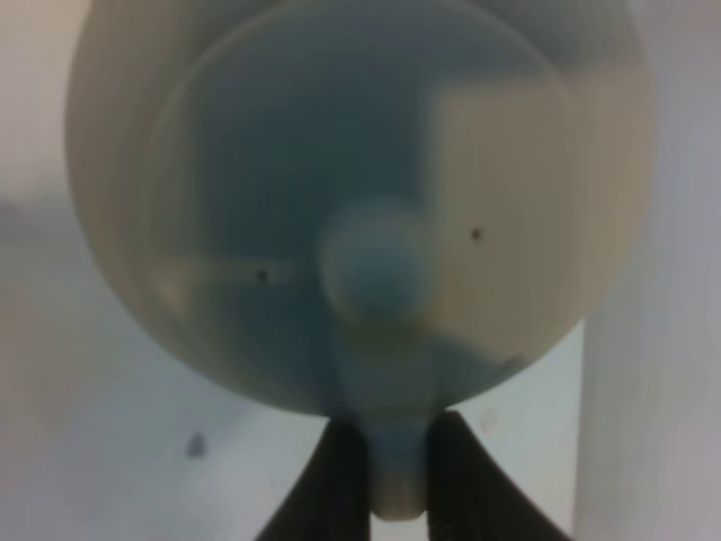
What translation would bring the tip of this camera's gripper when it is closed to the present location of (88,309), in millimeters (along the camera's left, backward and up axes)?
(73, -58, 20)

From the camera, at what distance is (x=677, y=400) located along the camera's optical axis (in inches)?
15.93

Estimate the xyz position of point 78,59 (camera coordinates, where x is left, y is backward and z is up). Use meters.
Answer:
(0.066, -0.160, 0.049)

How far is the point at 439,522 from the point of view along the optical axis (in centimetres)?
9.8

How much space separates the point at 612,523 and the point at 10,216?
1.235ft

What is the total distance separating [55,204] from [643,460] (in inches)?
14.33

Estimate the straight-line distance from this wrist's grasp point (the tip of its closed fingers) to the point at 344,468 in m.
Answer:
0.025

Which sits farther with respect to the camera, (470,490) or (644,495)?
(644,495)

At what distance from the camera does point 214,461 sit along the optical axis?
21.8 cm

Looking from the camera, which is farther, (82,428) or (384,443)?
(82,428)

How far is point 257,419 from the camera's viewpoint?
0.740 feet

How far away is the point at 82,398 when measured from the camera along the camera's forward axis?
18.3 cm

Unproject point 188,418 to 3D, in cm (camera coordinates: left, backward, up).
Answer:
(5.2, -20.7, -4.4)

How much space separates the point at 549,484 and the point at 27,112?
0.320 m

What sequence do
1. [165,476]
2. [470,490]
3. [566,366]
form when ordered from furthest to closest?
[566,366], [165,476], [470,490]

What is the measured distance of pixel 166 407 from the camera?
20.1 cm

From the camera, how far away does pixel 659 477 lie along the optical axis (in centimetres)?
41.0

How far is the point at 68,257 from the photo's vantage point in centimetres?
17.1

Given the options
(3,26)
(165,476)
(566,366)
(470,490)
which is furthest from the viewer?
(566,366)

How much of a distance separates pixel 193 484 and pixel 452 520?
146mm

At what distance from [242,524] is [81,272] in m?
0.108

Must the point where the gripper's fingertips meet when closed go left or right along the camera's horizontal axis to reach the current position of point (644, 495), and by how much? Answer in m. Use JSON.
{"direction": "right", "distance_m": 0.165}

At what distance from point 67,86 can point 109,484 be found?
109mm

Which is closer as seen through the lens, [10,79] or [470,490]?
[470,490]

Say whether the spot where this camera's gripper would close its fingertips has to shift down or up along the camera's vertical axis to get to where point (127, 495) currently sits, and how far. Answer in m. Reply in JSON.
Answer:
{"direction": "down", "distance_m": 0.035}

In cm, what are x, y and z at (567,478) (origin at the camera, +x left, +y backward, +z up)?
(-11.4, -38.6, -11.5)

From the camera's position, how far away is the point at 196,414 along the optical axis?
0.209m
